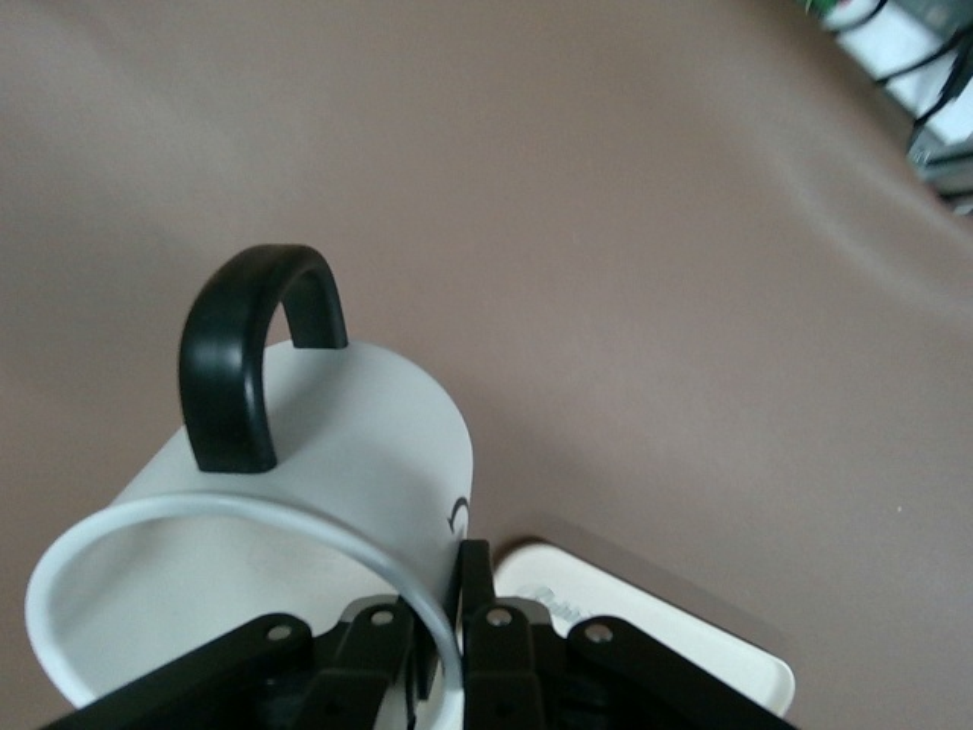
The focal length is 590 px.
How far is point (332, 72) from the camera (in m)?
0.381
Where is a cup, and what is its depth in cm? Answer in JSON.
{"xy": [362, 411], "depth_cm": 14.4}
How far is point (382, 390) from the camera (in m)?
0.155
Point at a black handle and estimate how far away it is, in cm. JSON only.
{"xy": [228, 323], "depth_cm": 10.8}
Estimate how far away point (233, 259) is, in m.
0.121
